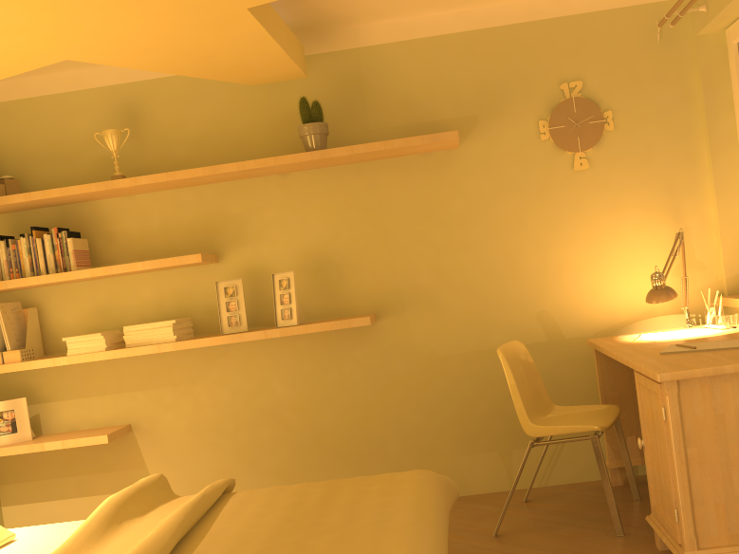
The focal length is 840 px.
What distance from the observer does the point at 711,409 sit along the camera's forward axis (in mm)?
2675

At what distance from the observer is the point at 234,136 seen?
4.30 meters

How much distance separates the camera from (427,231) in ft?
13.8

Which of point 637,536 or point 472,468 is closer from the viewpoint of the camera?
point 637,536

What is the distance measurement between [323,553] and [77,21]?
1.98 meters

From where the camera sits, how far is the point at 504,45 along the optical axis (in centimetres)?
417

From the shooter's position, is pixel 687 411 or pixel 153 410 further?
pixel 153 410

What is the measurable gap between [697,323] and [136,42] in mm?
2864

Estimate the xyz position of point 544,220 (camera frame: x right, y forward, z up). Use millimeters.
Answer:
(866, 4160, 279)

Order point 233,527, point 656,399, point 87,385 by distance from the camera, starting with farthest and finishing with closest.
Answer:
point 87,385, point 656,399, point 233,527

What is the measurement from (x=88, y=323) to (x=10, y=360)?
1.38 ft

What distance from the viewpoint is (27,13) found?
112 inches

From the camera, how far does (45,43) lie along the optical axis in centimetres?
315

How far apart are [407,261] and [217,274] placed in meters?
0.97

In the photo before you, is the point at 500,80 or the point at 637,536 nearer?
the point at 637,536

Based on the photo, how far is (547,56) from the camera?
4.16 m

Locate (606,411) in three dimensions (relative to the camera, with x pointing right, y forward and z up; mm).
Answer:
(1051, 3674, -595)

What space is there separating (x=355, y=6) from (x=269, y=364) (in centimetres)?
179

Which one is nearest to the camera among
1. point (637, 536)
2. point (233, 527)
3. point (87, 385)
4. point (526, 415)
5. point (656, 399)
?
point (233, 527)

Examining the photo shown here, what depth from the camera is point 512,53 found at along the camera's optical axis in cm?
417

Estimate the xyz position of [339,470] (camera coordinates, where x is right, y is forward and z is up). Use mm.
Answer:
(-154, 4259, -989)

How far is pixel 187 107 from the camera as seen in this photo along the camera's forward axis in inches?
170

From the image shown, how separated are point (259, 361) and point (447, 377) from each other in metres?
0.96
